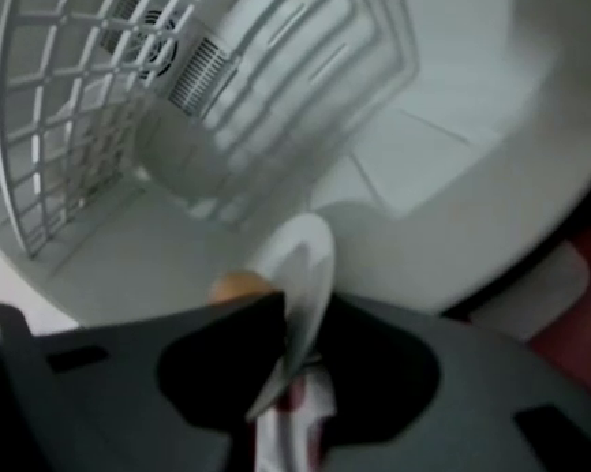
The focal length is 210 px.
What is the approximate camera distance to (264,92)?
0.189m

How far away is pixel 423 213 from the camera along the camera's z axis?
97mm

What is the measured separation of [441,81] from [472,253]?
140 mm

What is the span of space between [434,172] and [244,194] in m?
0.237

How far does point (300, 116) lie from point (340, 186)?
104 millimetres

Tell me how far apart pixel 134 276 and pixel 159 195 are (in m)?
0.130

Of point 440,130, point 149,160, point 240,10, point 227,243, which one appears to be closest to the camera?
point 440,130

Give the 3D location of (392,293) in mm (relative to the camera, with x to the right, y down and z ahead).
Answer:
(46, 29, 95)

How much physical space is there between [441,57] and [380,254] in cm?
16.1

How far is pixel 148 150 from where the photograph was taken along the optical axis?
0.769ft

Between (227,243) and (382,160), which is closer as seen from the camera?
(382,160)

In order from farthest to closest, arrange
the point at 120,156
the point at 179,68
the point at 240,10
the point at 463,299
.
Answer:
the point at 120,156 → the point at 179,68 → the point at 240,10 → the point at 463,299

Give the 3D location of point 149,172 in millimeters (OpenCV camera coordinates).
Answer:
(-218, -86, 257)

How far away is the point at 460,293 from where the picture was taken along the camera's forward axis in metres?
0.073

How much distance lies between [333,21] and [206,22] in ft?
0.446

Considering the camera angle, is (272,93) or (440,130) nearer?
(440,130)

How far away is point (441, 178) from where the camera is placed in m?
0.094

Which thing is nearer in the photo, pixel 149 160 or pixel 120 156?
pixel 120 156

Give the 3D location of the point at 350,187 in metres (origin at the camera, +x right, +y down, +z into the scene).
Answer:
(0.045, -0.039, 0.161)

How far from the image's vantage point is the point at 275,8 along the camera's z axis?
127 millimetres

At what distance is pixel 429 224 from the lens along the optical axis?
92 millimetres

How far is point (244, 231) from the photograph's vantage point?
1.061ft

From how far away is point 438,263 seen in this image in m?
0.083
